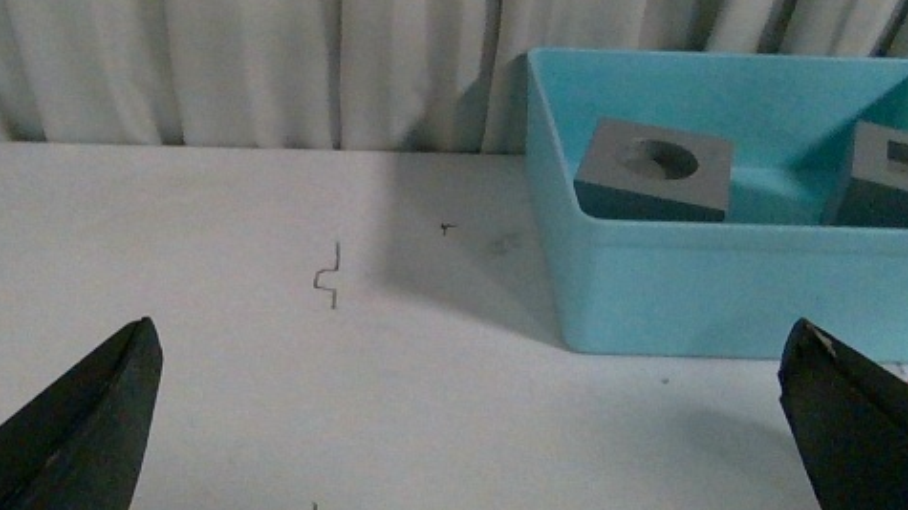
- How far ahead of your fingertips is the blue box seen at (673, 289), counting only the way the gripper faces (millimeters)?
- 252 mm
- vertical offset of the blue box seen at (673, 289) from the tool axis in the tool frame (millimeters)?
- down 198 mm
